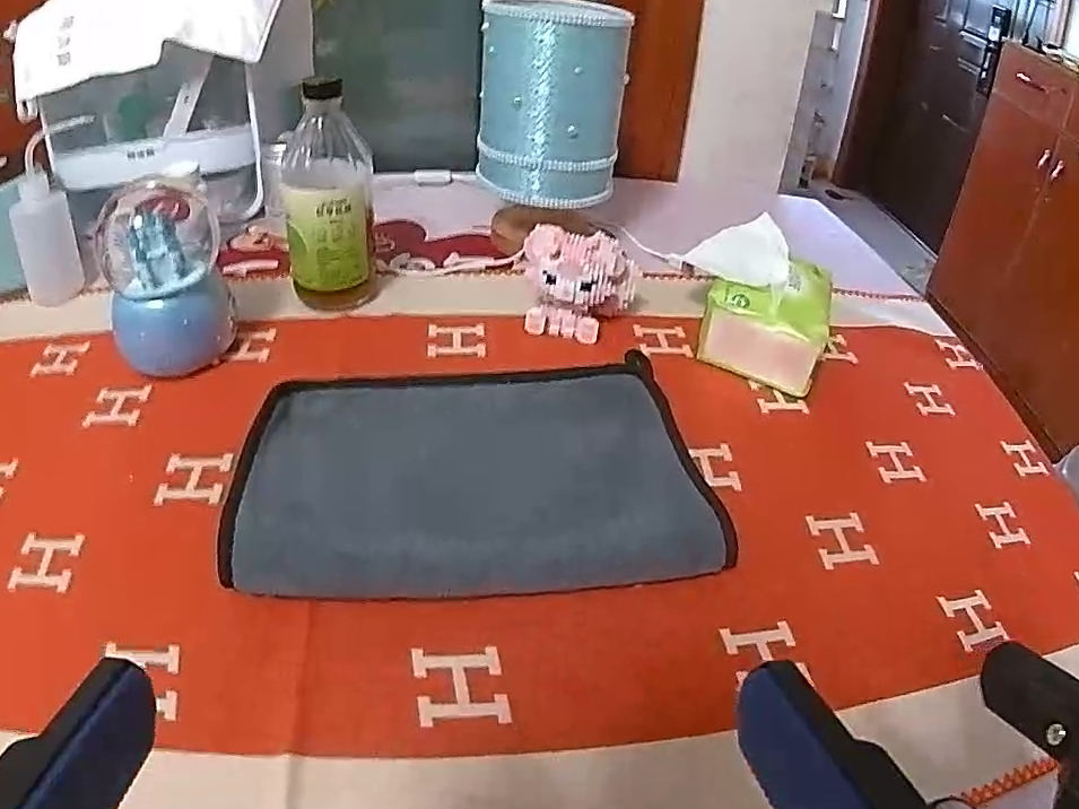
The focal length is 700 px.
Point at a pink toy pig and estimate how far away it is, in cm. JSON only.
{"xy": [580, 275], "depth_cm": 51.9}
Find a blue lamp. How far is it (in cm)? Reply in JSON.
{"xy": [551, 105], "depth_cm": 52.8}
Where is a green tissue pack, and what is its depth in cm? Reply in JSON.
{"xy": [766, 314], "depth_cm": 48.4}
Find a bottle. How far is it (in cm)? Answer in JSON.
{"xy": [331, 201], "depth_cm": 50.1}
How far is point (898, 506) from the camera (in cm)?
42.6
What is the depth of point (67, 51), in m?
0.527
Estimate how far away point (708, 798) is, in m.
0.296
